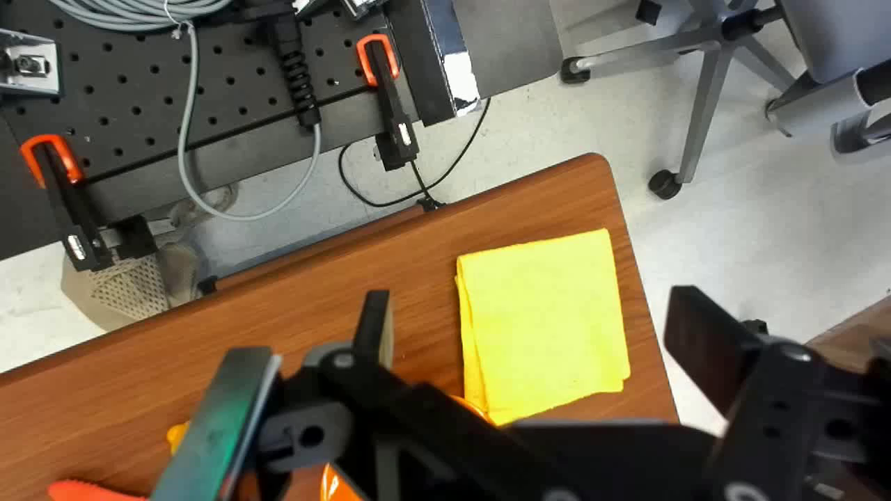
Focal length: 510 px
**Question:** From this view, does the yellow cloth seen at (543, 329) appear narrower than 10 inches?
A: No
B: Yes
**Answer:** B: Yes

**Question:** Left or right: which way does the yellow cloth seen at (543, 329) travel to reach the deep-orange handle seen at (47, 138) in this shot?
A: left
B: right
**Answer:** A: left

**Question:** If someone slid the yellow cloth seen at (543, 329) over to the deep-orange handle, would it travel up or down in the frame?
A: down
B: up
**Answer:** B: up

